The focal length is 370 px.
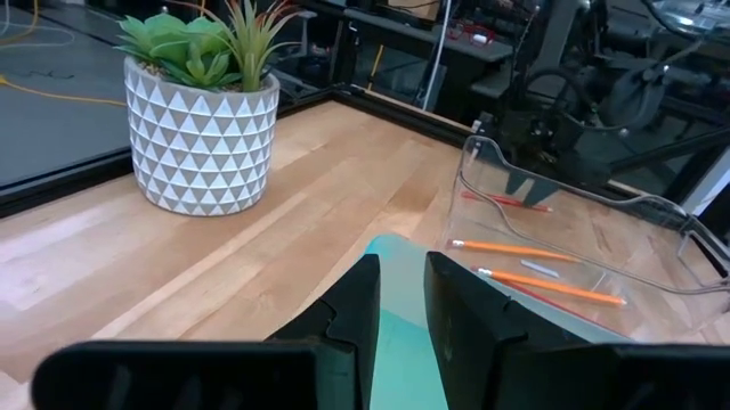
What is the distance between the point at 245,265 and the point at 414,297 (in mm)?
150

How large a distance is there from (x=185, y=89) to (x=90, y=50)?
139.50 inches

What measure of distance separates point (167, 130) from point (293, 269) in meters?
0.156

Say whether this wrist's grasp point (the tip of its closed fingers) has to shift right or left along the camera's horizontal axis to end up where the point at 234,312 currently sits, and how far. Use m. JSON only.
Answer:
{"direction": "left", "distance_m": 0.109}

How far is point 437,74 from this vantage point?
3.288 ft

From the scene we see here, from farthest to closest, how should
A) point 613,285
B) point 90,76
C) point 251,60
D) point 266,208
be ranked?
point 90,76 → point 613,285 → point 266,208 → point 251,60

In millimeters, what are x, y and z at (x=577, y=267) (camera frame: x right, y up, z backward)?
(257, -72, -450)

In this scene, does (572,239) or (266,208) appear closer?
(266,208)

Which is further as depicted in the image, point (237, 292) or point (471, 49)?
point (471, 49)

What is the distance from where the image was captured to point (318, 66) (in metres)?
3.249

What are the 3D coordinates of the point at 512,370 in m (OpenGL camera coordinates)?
(0.021, -0.024, -0.053)

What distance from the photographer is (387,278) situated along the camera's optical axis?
347mm

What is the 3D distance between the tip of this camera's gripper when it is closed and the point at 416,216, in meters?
0.347

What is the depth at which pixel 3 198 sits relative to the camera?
0.293 m

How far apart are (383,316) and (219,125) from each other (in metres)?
0.209

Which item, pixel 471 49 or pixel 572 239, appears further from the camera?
pixel 471 49

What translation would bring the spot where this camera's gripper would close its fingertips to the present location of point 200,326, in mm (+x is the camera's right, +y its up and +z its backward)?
(-127, -63, -145)

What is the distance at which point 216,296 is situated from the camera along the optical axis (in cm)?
27.9

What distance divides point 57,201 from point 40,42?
355.9 cm

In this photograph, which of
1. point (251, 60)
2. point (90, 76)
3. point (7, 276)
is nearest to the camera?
point (7, 276)

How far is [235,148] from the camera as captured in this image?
0.325 metres

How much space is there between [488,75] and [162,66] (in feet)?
2.903

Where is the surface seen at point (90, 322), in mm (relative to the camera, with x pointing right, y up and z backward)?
(-180, -74, -236)

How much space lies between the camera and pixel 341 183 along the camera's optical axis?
474 millimetres

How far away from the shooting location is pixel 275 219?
37.7 cm

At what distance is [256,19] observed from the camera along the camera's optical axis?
12.22 inches

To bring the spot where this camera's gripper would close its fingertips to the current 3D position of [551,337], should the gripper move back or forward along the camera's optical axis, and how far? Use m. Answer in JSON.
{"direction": "back", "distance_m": 0.050}
